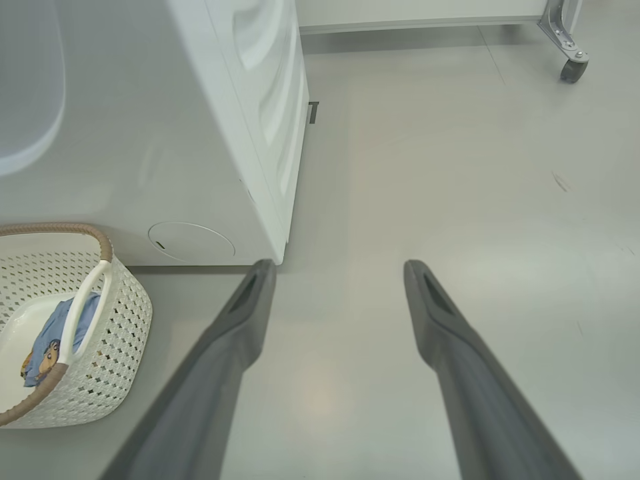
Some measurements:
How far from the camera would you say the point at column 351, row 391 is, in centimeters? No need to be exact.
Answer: 40 cm
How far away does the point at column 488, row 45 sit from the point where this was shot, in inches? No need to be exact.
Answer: 36 in
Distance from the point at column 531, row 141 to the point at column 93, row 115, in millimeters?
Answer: 724 mm
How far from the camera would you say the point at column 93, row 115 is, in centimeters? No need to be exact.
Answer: 29 cm
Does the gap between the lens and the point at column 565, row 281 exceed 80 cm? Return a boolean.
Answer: false
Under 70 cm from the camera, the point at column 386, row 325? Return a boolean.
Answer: true
